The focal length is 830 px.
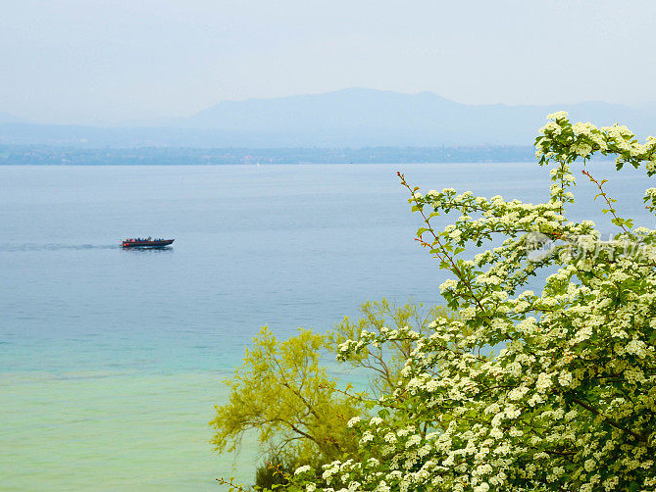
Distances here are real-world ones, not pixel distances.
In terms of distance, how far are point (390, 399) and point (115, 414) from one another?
5095cm

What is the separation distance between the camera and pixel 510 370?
10.5m

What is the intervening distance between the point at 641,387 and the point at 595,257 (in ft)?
5.95

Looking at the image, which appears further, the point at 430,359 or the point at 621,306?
the point at 430,359

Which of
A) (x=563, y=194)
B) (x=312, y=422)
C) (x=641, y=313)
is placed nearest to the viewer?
(x=641, y=313)

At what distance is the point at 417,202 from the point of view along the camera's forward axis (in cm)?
1237

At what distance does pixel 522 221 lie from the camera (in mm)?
11235

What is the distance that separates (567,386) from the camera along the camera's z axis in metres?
10.0

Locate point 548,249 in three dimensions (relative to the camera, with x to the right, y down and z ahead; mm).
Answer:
(3254, 51, 12141)

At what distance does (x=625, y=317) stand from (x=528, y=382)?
1.51m

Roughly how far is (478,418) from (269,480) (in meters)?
26.1

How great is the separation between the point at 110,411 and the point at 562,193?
53.7 metres

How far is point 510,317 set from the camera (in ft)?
39.7

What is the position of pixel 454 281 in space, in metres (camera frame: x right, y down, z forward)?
(1.81, 0.51, 11.82)

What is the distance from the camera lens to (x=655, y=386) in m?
10.0

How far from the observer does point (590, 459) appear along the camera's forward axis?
1055 cm

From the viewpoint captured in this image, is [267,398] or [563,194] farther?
[267,398]

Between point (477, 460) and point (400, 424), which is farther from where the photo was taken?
point (400, 424)

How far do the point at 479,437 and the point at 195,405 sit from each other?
175 feet

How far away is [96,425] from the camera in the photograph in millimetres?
58662

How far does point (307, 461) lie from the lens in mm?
33286

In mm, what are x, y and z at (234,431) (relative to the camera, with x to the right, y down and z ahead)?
(-3779, 7545, 33775)

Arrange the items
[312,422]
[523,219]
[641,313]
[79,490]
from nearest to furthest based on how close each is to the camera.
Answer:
[641,313]
[523,219]
[312,422]
[79,490]
